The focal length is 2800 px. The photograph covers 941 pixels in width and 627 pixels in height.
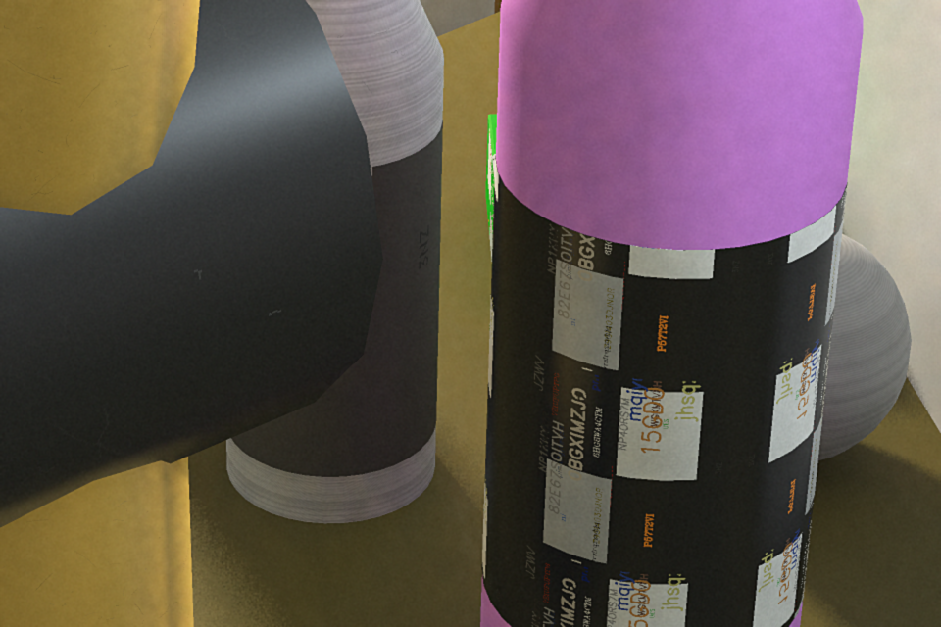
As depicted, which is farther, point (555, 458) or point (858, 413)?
point (858, 413)

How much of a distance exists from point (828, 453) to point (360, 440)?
0.419ft

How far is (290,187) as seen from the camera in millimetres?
483

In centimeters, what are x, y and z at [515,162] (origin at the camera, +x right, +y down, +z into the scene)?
(0.9, -3.2, 58.7)

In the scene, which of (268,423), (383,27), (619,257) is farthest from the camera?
(268,423)

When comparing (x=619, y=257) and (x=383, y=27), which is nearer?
(x=619, y=257)

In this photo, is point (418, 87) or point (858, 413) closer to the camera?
point (418, 87)

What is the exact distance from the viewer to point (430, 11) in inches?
98.90

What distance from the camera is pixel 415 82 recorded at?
690 millimetres

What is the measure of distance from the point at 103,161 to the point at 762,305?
178mm

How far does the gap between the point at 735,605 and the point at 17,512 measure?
20.0 cm

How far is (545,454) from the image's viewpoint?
0.61 meters

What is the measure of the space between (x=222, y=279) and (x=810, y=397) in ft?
0.59

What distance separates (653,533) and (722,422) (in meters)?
0.03

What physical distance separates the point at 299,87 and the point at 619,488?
15.5 centimetres

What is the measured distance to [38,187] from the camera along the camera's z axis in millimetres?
451

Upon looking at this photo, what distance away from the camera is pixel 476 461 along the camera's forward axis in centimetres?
77.2

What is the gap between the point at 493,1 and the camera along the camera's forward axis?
2571 mm

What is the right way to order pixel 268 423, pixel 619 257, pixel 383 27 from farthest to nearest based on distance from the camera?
pixel 268 423 → pixel 383 27 → pixel 619 257

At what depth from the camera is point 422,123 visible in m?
0.70

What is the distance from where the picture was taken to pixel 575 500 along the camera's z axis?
0.61m

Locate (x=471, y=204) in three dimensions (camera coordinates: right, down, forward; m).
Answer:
(0.000, -0.035, 0.899)

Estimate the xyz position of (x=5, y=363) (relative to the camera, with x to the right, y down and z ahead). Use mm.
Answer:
(-75, 8, 453)
